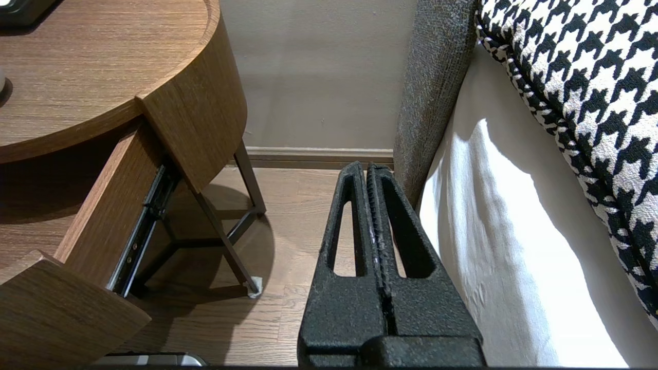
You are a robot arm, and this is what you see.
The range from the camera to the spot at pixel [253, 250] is 39.7 in.
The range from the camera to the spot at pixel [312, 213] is 43.2 in.
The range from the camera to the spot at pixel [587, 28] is 7.9 in.
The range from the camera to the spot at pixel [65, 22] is 17.1 in.
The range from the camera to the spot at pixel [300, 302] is 34.7 in.
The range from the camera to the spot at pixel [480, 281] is 13.3 in.
